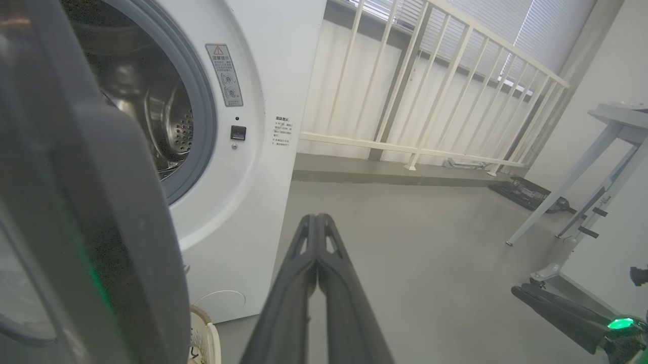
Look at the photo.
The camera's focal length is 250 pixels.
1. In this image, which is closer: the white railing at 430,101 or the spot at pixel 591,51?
The white railing at 430,101
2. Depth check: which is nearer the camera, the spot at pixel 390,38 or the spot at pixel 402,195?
The spot at pixel 390,38
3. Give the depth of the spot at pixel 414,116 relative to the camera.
4.8 ft
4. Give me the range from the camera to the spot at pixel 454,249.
3.5 ft
